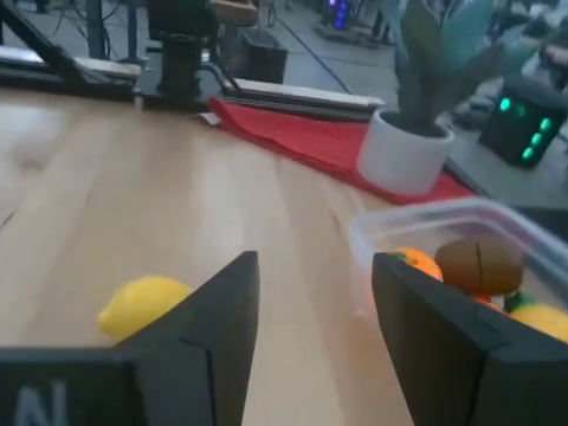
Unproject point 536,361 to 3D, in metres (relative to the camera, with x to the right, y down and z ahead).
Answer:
(0.032, 0.019, 0.049)

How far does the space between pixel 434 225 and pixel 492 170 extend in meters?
2.97

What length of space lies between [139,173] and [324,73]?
3.58m

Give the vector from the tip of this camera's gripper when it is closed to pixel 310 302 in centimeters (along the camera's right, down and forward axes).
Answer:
(1.3, 5.1, 18.7)

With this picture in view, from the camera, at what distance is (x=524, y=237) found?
317mm

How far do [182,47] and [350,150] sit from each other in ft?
0.89

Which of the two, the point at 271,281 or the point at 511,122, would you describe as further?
the point at 511,122

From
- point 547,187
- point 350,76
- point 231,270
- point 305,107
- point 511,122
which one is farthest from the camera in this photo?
point 350,76

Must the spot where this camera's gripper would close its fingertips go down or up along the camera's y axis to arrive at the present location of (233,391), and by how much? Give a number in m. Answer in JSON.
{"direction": "down", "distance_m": 0.022}

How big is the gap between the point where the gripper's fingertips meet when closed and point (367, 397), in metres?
0.17

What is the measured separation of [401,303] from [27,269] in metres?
0.28

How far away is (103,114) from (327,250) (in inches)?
14.00

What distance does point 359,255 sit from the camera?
0.25m

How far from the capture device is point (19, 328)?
229 mm

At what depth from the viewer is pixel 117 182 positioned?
37.5 cm

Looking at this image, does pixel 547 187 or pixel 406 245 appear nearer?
pixel 406 245

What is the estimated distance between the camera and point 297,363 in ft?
0.82

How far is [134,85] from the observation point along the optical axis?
1.736 ft

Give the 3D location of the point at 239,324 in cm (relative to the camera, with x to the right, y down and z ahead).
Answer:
(-1.0, 2.6, 8.8)

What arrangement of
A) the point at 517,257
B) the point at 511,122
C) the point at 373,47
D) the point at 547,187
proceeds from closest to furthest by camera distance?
the point at 517,257
the point at 547,187
the point at 511,122
the point at 373,47

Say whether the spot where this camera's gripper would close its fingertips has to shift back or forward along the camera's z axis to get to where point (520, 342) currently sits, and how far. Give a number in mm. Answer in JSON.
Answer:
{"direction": "back", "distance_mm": 50}

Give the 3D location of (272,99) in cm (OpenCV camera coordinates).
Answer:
(-1.9, -18.2, 61.7)

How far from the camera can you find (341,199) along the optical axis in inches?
17.07

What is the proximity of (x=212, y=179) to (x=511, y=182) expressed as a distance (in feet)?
9.52

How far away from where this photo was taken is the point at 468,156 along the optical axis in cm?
304.1

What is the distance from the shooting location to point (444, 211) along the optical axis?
31.7cm

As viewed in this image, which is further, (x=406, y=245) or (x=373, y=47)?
(x=373, y=47)
